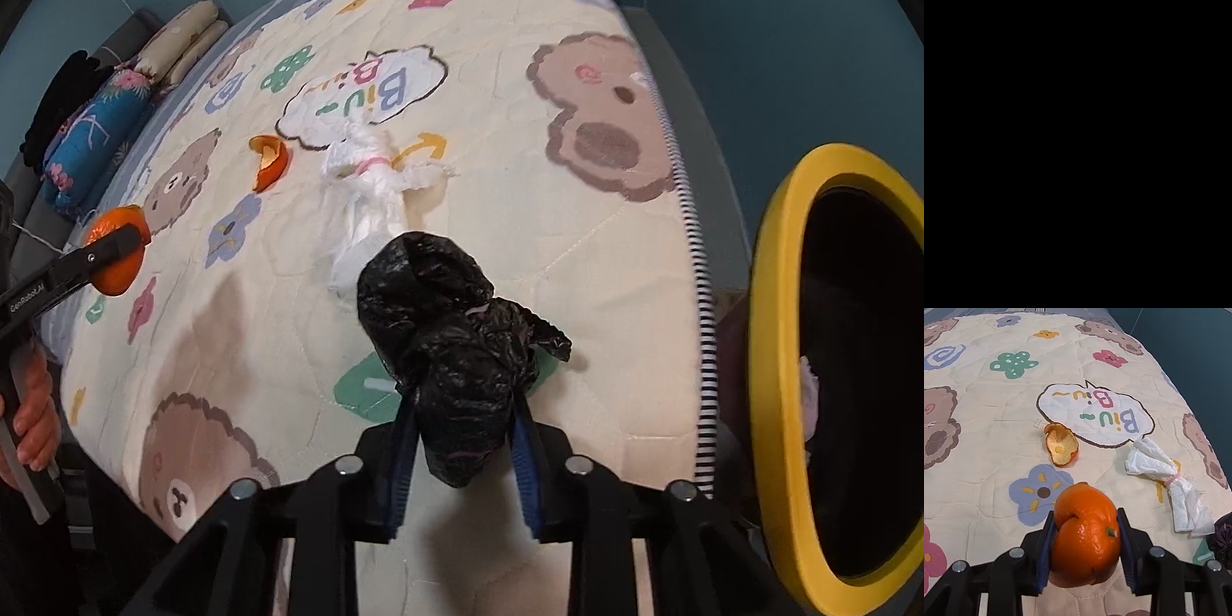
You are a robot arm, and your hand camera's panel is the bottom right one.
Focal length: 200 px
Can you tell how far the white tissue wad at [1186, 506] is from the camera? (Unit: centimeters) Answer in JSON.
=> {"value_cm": 24.0}
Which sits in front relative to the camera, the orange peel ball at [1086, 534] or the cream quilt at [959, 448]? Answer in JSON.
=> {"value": "orange peel ball"}
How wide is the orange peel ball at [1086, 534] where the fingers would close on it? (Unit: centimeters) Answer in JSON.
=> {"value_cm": 3.1}
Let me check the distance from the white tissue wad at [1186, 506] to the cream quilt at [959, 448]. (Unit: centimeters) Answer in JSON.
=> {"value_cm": 31.9}
